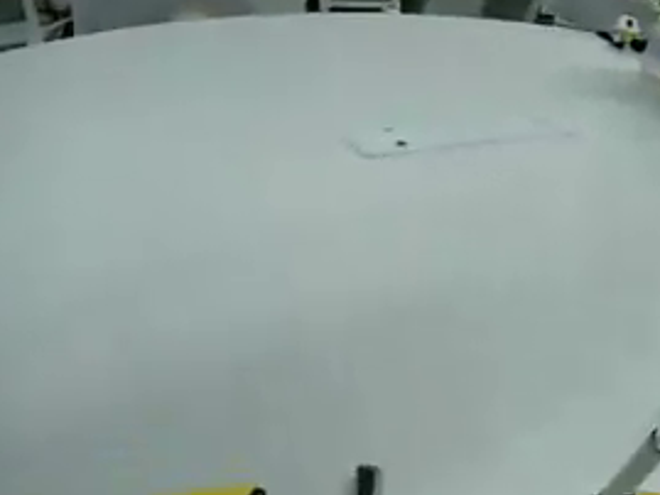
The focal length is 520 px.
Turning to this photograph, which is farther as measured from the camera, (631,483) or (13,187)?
(13,187)

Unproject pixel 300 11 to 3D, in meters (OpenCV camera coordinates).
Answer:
(-0.221, -1.325, 2.730)

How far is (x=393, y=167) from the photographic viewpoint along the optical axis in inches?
17.72

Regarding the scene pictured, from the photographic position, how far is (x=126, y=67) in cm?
65.9

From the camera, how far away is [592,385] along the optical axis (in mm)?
256

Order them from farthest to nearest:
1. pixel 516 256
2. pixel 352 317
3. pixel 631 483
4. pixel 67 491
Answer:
1. pixel 516 256
2. pixel 352 317
3. pixel 67 491
4. pixel 631 483

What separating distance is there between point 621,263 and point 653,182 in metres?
0.196

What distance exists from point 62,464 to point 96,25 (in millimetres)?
992

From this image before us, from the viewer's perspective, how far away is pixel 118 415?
23.5 cm

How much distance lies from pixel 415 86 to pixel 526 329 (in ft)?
1.428

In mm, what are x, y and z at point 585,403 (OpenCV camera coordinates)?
(135, 86, 247)

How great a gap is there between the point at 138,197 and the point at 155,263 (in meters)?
0.089

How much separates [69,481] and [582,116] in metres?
0.685

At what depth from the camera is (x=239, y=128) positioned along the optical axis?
0.502 m

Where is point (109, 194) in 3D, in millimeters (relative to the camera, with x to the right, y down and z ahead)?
(-181, -42, 393)

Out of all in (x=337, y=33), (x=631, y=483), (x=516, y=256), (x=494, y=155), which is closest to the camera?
(x=631, y=483)

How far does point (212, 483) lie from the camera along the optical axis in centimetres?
21.0

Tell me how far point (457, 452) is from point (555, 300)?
0.464 feet

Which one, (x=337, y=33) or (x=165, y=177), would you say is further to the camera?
(x=337, y=33)

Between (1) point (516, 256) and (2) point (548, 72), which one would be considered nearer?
(1) point (516, 256)

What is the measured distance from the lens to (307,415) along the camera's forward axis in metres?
0.242

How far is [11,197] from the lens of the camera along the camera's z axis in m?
0.387

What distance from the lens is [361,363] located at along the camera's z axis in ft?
0.887
